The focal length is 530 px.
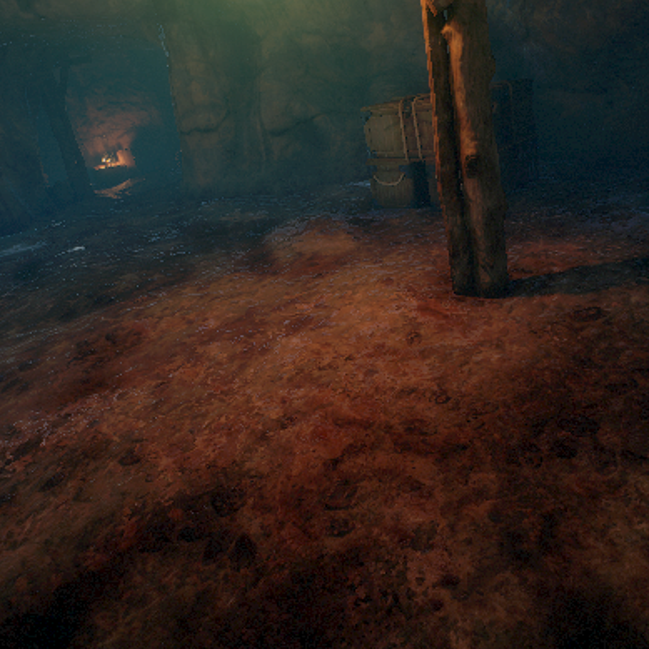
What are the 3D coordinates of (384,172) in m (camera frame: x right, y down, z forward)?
(1.02, -2.57, 8.70)

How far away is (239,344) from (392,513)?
2.59 metres

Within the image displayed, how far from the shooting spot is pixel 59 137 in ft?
54.4

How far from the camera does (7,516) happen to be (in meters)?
3.57

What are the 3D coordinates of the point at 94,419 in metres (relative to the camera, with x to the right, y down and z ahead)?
(-1.76, 0.71, 4.33)

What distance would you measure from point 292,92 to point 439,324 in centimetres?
927

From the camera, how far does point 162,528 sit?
324 cm

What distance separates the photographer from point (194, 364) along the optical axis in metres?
4.91

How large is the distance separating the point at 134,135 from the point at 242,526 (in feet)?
71.3

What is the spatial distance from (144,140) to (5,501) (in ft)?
67.5

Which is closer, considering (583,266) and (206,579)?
(206,579)

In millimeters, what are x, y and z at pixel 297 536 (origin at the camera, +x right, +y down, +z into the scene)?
(-130, 1100, 2969)

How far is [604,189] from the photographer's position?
299 inches

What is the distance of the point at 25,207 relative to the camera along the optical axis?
15185 mm

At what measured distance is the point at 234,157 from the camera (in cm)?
1271

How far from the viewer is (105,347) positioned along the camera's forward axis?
5.46 metres

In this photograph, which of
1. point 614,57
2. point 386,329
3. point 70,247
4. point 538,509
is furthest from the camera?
point 70,247

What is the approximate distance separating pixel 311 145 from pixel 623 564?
1183 centimetres

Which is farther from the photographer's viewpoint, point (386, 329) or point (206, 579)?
point (386, 329)

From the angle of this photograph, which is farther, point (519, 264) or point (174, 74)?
point (174, 74)

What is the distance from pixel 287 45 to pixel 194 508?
1151 cm

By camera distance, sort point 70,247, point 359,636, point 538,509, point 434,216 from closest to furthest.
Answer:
point 359,636, point 538,509, point 434,216, point 70,247

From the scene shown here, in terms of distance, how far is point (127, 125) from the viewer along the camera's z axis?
2131cm
